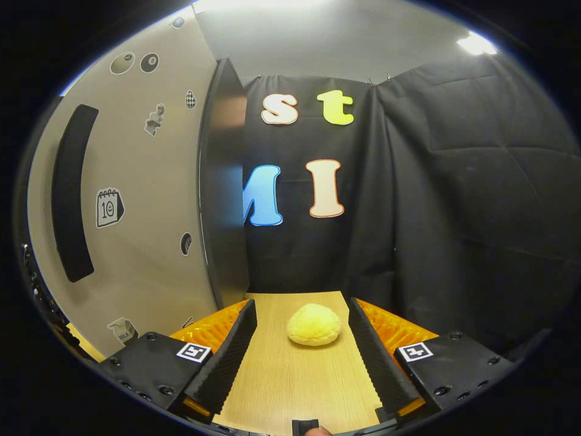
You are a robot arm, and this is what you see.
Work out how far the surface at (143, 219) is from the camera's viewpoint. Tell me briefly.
Approximately 19.6 cm.
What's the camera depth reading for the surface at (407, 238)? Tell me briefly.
72.2 cm or so.
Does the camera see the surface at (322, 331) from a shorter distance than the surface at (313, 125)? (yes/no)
Yes.
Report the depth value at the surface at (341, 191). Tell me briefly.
Approximately 84.9 cm.
